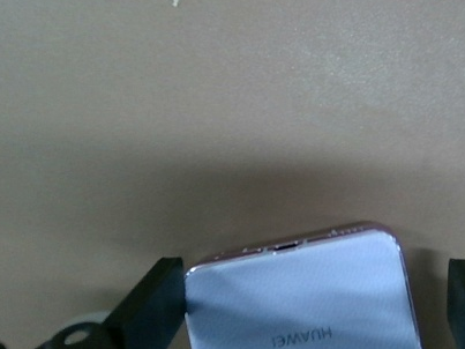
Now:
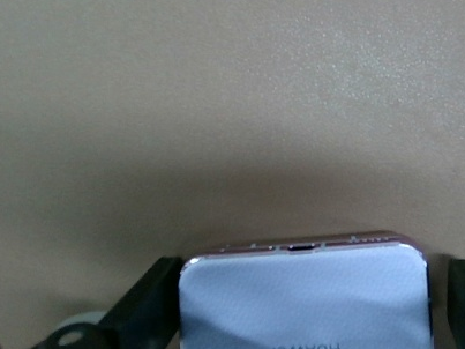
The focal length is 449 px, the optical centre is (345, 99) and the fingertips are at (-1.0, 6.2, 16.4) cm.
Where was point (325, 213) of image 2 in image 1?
[310, 210]
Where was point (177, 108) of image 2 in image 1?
[166, 134]
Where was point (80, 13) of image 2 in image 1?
[68, 59]
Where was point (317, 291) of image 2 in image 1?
[304, 283]
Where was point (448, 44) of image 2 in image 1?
[406, 46]
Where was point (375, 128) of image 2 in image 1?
[348, 131]
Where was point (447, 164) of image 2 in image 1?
[417, 156]
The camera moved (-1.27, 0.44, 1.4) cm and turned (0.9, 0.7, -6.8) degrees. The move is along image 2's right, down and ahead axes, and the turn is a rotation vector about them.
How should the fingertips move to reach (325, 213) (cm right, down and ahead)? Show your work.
In image 1: (310, 210)
Lens distortion: small
Corrected for the turn = (310, 210) rotated by (-0.9, -0.7, 6.8) degrees = (291, 212)
Shift in x = 291 - 325 = -34 px
Pixels from centre = 291 - 345 = -54 px
Depth = (focal length * move right - pixels from centre * move ahead) / shift = (449 * (-1.27) - (-54) * 1.4) / (-34) = (-570.23 - (-75.6)) / (-34) = -494.63 / (-34) = 14.5 cm
Right of the camera = (x - centre x) * depth / focal length = (325 - 345) * 14.5 / 449 = -0.6 cm
Down from the camera = (y - centre y) * depth / focal length = (213 - 99) * 14.5 / 449 = 3.7 cm
Offset = (right, down, depth) - fingertips = (-0.6, 3.7, 14.5) - (-1.0, 6.2, 16.4) = (0.4, -2.5, -1.9) cm
Is that point where the fingertips would close? no
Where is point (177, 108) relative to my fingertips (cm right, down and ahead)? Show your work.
In image 1: (166, 134)
Lens distortion: small
Corrected for the turn = (166, 134) rotated by (-0.9, -0.7, 6.8) degrees = (156, 119)
Shift in x = 156 - 177 = -21 px
Pixels from centre = 156 - 345 = -189 px
Depth = (focal length * move right - pixels from centre * move ahead) / shift = (449 * (-1.27) - (-189) * 1.4) / (-21) = (-570.23 - (-264.6)) / (-21) = -305.63 / (-21) = 14.6 cm
Right of the camera = (x - centre x) * depth / focal length = (177 - 345) * 14.6 / 449 = -5.5 cm
Down from the camera = (y - centre y) * depth / focal length = (108 - 99) * 14.6 / 449 = 0.3 cm
Offset = (right, down, depth) - fingertips = (-5.5, 0.3, 14.6) - (-1.0, 6.2, 16.4) = (-4.5, -5.9, -1.8) cm
Is that point where the fingertips would close? no
